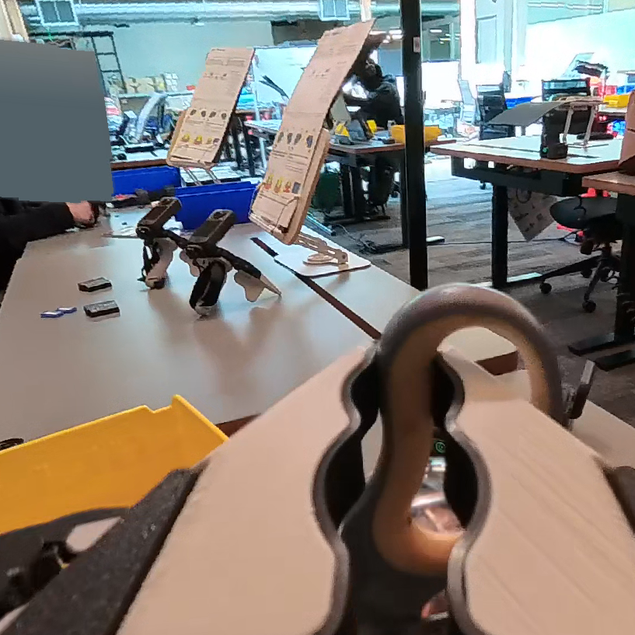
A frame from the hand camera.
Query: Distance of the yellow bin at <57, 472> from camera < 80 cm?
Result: yes
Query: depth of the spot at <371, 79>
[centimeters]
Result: Roughly 509.1 cm.
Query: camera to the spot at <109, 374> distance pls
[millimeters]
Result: Roughly 993 mm from the viewpoint.
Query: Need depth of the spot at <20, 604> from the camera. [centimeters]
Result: About 29.3 cm.
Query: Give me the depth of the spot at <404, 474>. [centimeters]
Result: Close to 13.2 cm.
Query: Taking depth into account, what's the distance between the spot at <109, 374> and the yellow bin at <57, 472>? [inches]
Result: About 14.1 in, straight-line.
